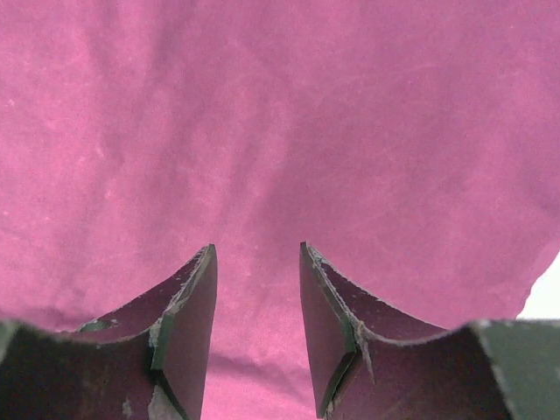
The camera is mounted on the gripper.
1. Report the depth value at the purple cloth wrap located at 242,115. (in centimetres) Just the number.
18.0
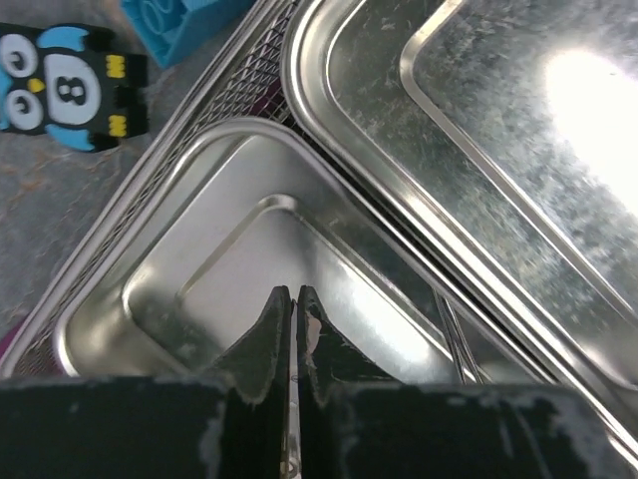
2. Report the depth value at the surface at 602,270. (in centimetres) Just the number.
19.4
